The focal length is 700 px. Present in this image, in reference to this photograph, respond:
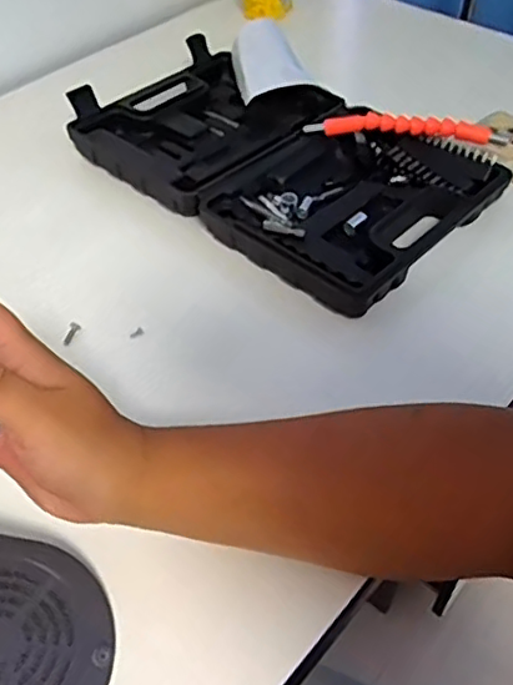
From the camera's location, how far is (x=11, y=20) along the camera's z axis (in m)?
1.246

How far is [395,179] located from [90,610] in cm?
43.0

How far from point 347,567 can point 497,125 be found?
0.488m

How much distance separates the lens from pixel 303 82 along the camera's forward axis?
26.96 inches

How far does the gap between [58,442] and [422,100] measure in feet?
3.001

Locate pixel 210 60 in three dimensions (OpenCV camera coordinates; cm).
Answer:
(-4.9, -29.7, 73.1)

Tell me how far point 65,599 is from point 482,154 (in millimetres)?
480

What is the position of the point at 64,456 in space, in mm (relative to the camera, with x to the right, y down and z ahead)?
(-84, 49, 304)

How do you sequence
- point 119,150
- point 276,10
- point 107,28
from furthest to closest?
point 107,28, point 276,10, point 119,150

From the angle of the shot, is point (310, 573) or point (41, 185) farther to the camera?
point (41, 185)

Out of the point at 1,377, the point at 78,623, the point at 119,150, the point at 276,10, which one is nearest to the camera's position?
the point at 1,377

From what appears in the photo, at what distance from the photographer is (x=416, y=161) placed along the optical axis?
23.43 inches

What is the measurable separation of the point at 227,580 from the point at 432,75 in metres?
0.844

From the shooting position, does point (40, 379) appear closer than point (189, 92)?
Yes

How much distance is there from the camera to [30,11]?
48.85 inches

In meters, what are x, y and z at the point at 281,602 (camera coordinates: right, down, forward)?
(0.013, 0.132, 0.359)

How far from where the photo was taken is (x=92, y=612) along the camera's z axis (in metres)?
0.357

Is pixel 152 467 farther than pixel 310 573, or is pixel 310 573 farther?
pixel 310 573

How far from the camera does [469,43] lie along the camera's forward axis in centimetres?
88.1

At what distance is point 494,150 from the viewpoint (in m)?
0.599

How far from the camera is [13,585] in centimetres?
34.9

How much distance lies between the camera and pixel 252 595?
0.359 metres

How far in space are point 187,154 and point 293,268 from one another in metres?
0.208
